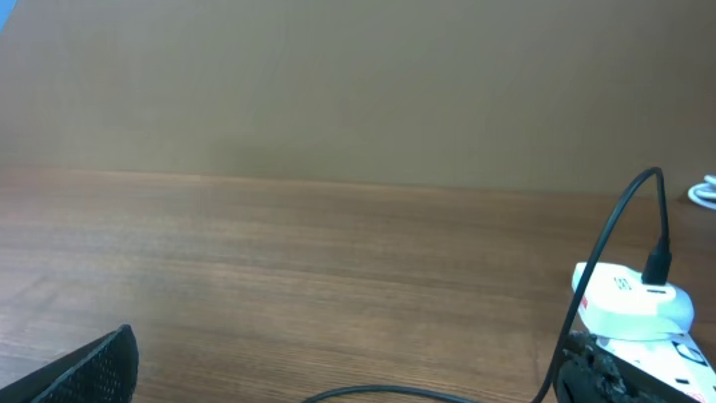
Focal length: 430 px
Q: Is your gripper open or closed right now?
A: The gripper is open, with its two jaws far apart.
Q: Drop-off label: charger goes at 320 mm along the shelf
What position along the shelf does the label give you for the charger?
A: 320 mm
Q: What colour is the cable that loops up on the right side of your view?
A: The cable is black.
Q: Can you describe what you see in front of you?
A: I see a brown wood-grain surface against a plain wall, with a black cable plugged into a white adapter on the right and dark gripper jaws at the bottom corners.
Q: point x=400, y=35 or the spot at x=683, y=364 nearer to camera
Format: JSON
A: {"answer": "spot at x=683, y=364"}
